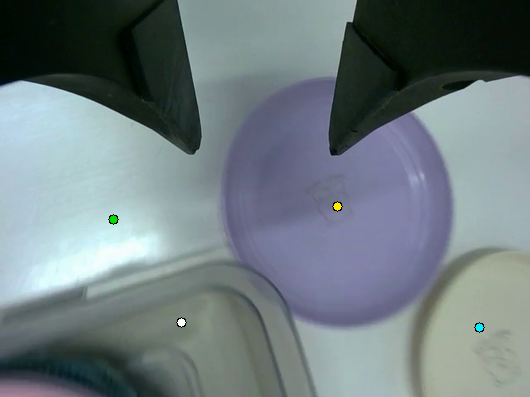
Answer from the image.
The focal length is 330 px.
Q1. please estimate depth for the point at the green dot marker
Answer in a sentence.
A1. It's about 237 millimetres away.

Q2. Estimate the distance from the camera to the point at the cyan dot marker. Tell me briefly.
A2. About 295 millimetres from the camera.

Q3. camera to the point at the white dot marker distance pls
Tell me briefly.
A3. Somewhere near 240 millimetres.

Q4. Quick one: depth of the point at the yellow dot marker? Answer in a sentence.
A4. Its depth is about 277 millimetres.

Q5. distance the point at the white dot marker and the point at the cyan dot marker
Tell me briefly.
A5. Approximately 267 millimetres.

